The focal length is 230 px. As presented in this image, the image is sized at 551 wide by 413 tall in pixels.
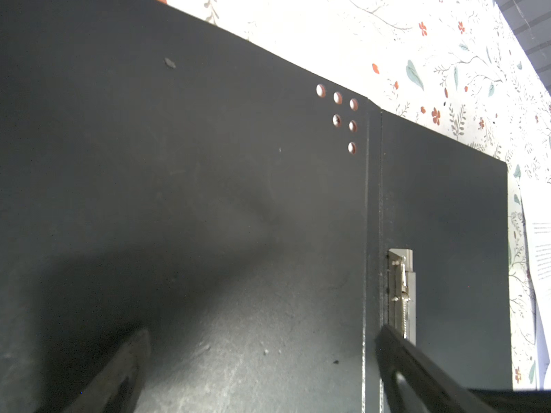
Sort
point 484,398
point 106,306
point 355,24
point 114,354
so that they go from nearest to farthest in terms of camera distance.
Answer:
1. point 114,354
2. point 106,306
3. point 484,398
4. point 355,24

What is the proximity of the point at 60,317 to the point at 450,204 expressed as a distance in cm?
30.6

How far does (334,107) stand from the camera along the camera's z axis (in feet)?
0.55

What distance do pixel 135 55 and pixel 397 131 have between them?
200 millimetres

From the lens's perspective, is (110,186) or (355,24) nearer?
(110,186)

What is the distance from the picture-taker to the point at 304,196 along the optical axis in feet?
0.49

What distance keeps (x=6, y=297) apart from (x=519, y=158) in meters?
0.56

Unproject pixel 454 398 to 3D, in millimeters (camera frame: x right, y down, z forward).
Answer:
(47, 47, 63)

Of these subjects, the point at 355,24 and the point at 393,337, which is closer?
the point at 393,337

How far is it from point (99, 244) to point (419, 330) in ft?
0.77

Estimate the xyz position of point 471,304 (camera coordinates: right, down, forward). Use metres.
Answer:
(0.200, 0.094, 0.249)

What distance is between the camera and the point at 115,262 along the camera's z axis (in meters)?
0.10

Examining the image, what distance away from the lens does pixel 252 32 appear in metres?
0.14

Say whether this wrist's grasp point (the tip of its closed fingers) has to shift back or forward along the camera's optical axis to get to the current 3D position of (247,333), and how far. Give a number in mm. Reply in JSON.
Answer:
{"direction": "forward", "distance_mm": 30}

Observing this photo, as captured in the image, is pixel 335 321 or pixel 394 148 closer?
pixel 335 321

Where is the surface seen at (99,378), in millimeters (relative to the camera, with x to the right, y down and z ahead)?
(-51, 47, 65)

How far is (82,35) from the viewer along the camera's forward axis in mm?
95

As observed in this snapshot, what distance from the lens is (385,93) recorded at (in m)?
0.21

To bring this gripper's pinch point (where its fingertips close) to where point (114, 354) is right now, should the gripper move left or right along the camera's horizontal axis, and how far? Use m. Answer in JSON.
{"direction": "left", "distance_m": 0.046}

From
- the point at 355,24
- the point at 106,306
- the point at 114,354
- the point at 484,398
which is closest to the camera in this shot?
the point at 114,354

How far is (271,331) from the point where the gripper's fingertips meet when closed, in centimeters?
4.0

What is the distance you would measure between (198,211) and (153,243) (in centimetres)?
2.4

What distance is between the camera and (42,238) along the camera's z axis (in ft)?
0.28

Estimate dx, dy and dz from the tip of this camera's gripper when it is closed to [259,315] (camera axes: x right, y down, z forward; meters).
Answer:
(-0.003, 0.006, 0.034)

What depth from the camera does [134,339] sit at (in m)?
0.08

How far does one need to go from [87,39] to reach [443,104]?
12.37 inches

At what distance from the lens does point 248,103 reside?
13.3 cm
